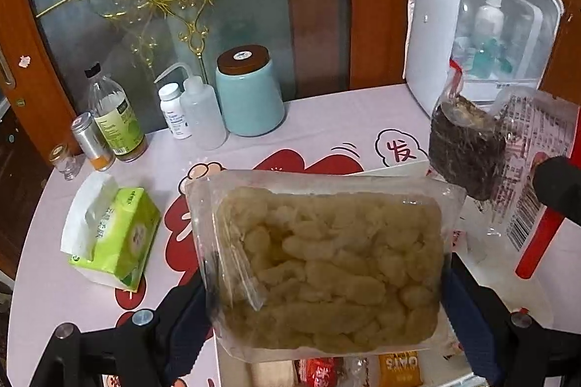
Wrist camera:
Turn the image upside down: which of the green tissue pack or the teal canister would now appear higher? the green tissue pack
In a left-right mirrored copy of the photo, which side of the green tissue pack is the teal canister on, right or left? left
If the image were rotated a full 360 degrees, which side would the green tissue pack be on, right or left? left
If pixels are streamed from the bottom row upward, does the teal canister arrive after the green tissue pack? yes
